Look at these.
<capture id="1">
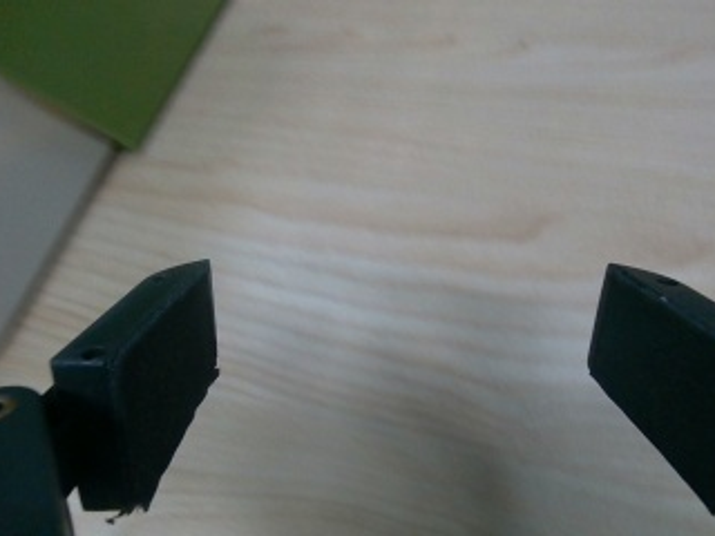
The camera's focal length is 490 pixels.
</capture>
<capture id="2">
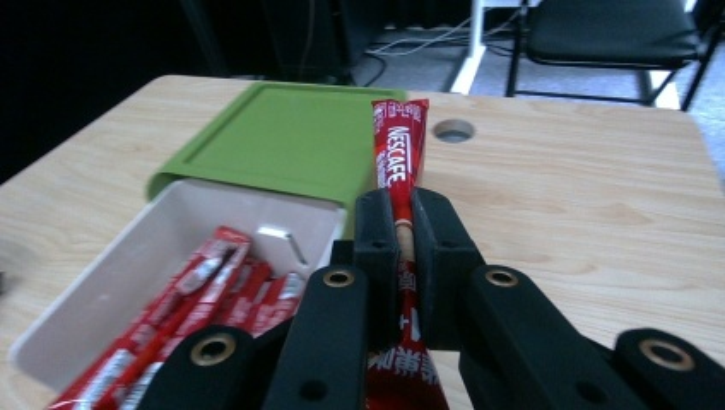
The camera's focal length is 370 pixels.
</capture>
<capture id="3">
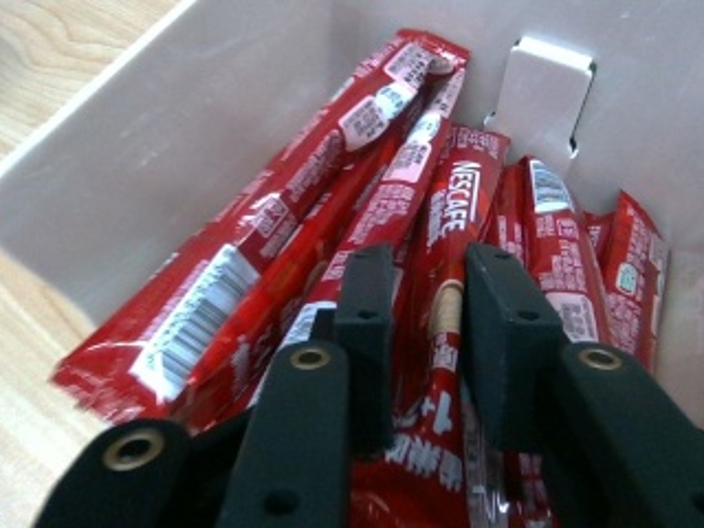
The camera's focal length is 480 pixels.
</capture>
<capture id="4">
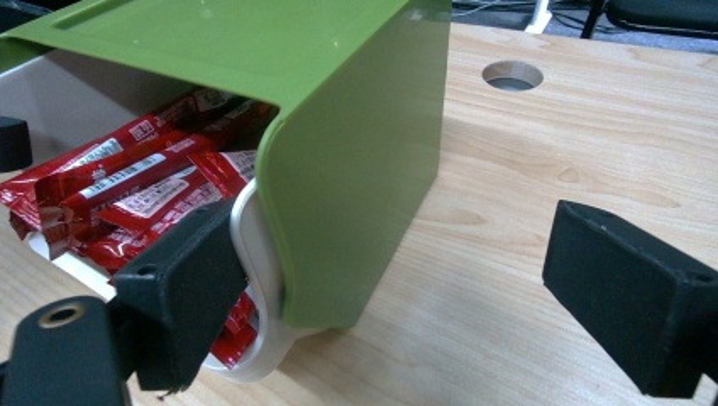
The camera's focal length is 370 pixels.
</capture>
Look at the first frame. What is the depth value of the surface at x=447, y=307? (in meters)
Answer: 0.158 metres
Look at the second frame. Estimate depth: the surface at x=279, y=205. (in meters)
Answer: 0.236 metres
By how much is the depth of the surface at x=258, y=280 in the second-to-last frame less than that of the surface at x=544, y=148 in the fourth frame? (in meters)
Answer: 0.152 metres
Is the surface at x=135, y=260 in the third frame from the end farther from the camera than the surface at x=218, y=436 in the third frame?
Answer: yes
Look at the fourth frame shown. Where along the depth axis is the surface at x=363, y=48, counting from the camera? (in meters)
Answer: 0.106 metres
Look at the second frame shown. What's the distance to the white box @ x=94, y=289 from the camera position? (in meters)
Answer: 0.212 metres
